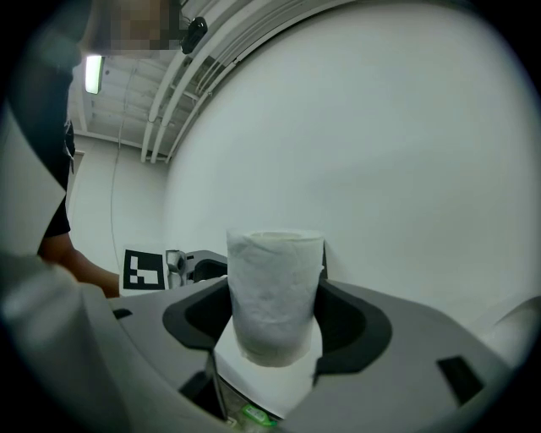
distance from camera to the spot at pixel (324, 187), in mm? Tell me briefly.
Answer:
Depth: 272mm.
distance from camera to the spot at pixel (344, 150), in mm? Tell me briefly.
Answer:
Depth: 246mm.
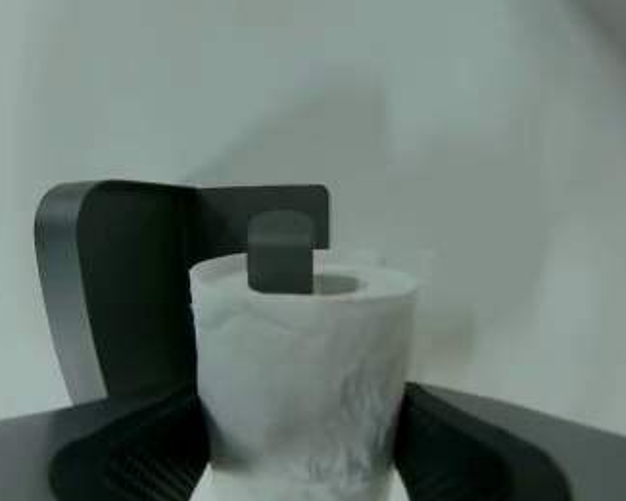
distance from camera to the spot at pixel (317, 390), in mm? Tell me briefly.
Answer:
Depth: 65mm.
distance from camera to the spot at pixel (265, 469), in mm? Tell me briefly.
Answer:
Depth: 69mm.
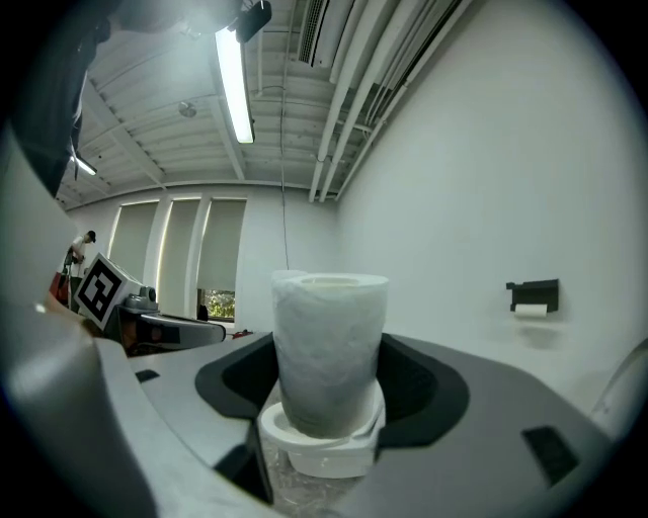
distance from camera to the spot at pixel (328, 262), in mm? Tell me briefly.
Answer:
Depth: 2327mm.
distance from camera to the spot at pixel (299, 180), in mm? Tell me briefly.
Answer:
Depth: 2249mm.
